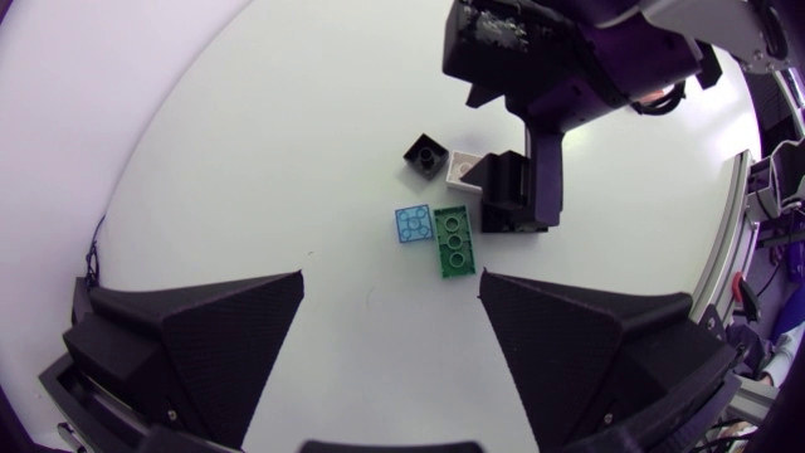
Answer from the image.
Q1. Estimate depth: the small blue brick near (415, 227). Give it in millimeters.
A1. Around 259 millimeters

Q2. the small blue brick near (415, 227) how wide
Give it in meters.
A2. Around 0.030 meters

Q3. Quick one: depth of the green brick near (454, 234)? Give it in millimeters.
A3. Around 246 millimeters

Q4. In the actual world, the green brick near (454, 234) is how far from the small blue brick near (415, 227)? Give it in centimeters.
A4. Around 3.6 centimeters

